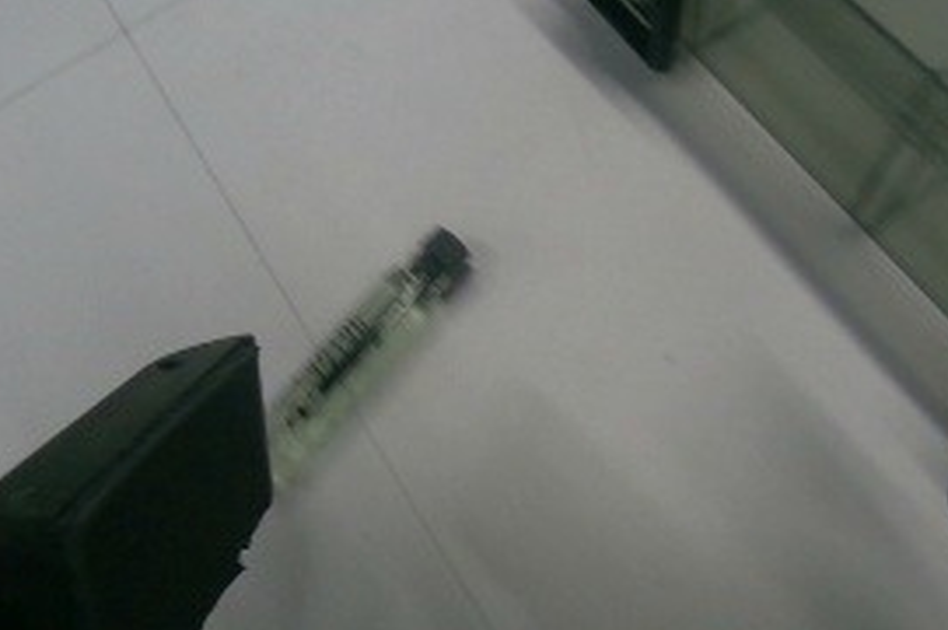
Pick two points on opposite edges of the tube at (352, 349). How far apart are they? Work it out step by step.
Real size ≈ 1.0 cm
Edges: (334, 333), (379, 372)
Apparent size = √((379 - 334)² + (372 - 333)²) = 60 px
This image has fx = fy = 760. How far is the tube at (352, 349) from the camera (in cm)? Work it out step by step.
Depth = focal length · real size / apparent size = 760 · 1.0 / 60 = 12.7 cm
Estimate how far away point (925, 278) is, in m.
0.125
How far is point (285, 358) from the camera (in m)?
0.137
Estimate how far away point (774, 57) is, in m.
0.120
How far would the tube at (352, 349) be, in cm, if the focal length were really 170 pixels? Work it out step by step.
Depth = focal length · real size / apparent size = 170 · 1.0 / 60 = 2.8 cm
